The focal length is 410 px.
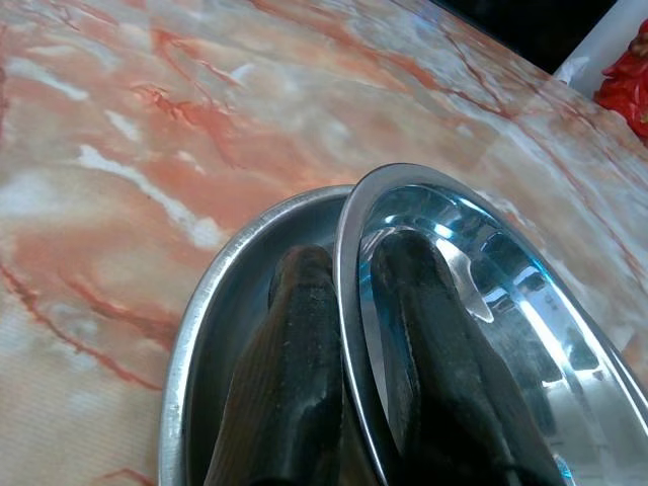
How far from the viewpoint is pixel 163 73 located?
236mm

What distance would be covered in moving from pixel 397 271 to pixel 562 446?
0.438 feet

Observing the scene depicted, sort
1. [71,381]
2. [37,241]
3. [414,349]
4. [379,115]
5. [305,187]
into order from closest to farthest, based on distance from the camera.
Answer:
1. [414,349]
2. [71,381]
3. [37,241]
4. [305,187]
5. [379,115]

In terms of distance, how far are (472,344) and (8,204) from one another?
163 mm

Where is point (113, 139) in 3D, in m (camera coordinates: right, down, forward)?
(-0.098, -0.046, 0.187)

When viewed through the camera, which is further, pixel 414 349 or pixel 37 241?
pixel 37 241

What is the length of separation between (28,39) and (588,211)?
1.415ft

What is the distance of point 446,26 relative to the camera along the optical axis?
610 millimetres

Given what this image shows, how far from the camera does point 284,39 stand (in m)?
0.335

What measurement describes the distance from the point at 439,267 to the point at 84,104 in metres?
0.190

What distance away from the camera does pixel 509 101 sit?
0.493 m

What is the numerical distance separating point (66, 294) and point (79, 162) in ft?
0.213

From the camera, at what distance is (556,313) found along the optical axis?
6.94 inches

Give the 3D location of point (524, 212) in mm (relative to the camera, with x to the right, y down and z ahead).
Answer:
(152, -21, 314)

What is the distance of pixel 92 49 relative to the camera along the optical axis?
22.4 centimetres

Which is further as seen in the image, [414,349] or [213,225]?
[213,225]

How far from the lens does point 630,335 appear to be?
26.6 centimetres

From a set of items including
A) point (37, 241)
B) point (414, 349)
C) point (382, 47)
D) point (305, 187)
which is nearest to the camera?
point (414, 349)

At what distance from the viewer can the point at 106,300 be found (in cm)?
13.8

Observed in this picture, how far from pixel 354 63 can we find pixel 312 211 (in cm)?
25.9

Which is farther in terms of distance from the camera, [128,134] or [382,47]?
[382,47]

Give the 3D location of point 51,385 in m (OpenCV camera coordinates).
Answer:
(-0.079, 0.041, 0.116)

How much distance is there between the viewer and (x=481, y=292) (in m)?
0.184
